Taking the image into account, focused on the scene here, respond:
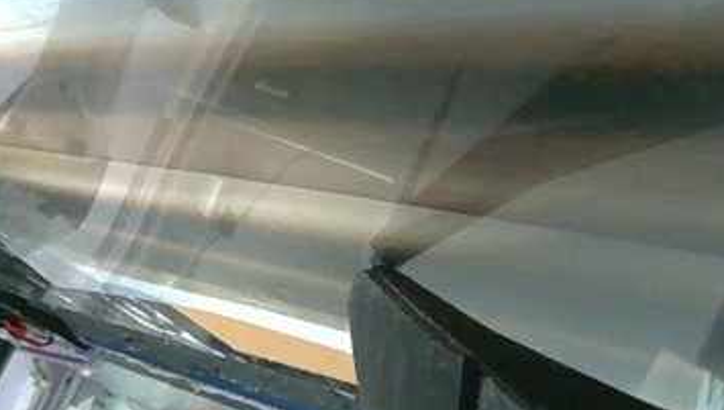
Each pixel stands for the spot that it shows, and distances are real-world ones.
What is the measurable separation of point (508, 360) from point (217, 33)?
0.160ft

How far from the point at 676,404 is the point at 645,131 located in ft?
0.27

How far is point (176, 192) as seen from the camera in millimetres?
160

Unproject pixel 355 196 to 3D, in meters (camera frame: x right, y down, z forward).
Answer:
(-0.001, -0.001, 0.126)

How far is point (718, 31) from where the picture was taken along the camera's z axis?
0.226ft

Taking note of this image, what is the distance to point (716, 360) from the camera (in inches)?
5.09

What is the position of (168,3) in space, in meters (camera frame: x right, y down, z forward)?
(-0.021, -0.022, 0.094)

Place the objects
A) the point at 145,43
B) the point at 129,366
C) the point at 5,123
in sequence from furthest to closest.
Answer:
the point at 129,366
the point at 5,123
the point at 145,43

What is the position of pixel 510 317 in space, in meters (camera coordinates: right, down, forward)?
(0.023, 0.018, 0.148)

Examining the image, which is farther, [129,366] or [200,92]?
[129,366]

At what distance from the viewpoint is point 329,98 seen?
10.1cm

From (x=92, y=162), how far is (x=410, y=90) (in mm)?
90

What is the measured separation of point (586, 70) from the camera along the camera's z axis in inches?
3.10

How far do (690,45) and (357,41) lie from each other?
0.096ft

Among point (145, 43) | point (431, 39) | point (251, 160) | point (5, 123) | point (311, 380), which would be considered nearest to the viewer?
point (431, 39)

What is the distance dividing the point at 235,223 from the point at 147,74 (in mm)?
52

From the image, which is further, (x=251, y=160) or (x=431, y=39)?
(x=251, y=160)

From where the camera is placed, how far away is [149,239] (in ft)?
0.67

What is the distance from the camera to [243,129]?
0.12 meters

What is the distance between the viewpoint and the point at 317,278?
0.17 meters

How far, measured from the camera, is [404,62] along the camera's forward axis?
88 millimetres

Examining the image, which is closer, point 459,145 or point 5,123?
point 459,145

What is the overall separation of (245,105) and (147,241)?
102 mm
